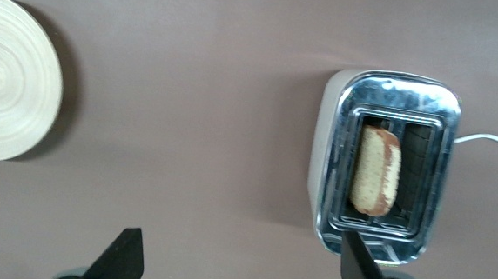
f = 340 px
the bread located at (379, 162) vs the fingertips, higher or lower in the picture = Higher
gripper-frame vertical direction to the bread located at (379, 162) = Down
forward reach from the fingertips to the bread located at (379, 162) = 0.23 meters
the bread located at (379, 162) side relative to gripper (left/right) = Right
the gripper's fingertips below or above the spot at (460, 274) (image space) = Above
